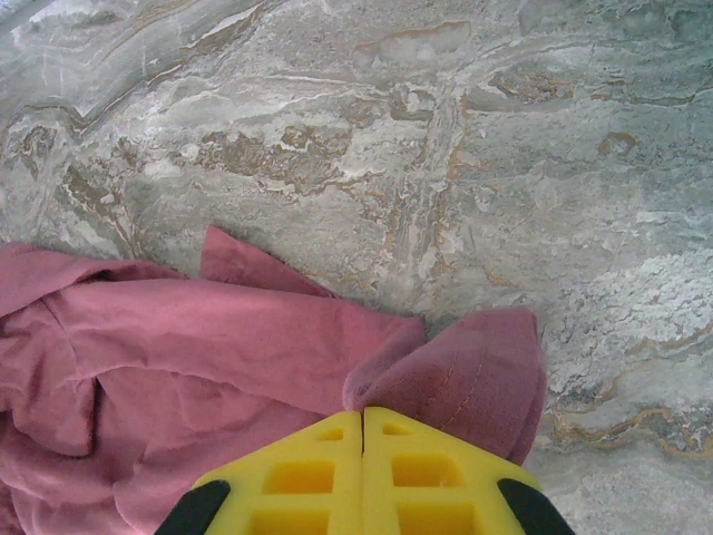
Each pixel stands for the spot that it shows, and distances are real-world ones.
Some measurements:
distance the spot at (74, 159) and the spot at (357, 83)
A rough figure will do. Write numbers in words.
Two hundred seventy millimetres.
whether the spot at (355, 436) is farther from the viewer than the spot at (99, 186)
No.
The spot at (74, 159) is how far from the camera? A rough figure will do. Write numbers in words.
Three hundred seventy-one millimetres.
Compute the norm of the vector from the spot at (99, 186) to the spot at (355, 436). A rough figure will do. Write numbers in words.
Three hundred sixty millimetres.
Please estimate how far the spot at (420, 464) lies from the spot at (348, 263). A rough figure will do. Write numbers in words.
One hundred eighty-five millimetres.
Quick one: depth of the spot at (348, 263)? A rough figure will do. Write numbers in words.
Two hundred fifty-two millimetres.
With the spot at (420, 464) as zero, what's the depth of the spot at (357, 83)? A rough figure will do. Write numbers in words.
One hundred eighty-five millimetres.
